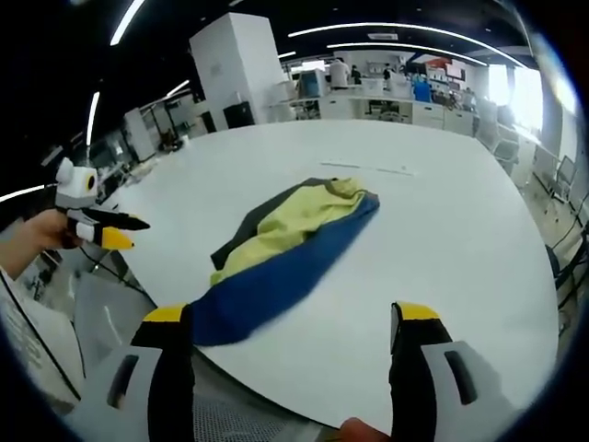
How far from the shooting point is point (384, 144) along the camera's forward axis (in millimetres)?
635

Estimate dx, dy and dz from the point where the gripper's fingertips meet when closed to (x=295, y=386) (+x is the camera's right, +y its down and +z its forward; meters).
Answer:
(-0.005, 0.145, 0.046)

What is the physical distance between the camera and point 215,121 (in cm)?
303.3

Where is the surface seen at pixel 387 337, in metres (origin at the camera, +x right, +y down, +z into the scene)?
(0.126, 0.150, 0.196)

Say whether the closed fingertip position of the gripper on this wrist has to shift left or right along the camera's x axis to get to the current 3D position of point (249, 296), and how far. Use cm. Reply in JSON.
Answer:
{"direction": "left", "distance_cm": 7.1}

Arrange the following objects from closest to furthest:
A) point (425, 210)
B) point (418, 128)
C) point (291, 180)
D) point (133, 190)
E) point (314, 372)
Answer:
1. point (314, 372)
2. point (425, 210)
3. point (291, 180)
4. point (418, 128)
5. point (133, 190)

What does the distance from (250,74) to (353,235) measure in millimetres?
3034

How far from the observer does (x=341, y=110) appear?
206.1cm

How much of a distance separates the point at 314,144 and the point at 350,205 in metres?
0.45

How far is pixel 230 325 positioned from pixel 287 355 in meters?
0.09

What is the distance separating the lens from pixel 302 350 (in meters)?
0.21

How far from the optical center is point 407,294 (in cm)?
23.3

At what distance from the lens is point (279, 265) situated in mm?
293

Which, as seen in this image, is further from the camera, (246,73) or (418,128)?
(246,73)

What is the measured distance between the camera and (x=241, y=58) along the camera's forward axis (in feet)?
6.65

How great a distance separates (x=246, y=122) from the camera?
8.324 ft

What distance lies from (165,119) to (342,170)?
9089 mm

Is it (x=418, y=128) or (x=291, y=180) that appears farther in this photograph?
(x=418, y=128)

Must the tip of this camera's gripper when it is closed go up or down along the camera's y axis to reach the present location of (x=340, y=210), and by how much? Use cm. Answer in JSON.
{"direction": "up", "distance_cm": 7.7}

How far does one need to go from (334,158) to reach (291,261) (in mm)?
423

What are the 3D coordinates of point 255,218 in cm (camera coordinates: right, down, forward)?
(-7.7, -0.6, 42.5)

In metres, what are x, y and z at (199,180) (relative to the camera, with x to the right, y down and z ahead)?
(-0.366, -0.167, 0.713)

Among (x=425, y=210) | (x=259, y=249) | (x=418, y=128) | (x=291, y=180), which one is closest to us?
(x=259, y=249)

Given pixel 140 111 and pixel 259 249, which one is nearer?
pixel 259 249

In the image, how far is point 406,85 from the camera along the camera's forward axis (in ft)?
5.09

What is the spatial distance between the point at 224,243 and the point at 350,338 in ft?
1.00

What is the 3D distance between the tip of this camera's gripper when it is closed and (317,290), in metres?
0.16
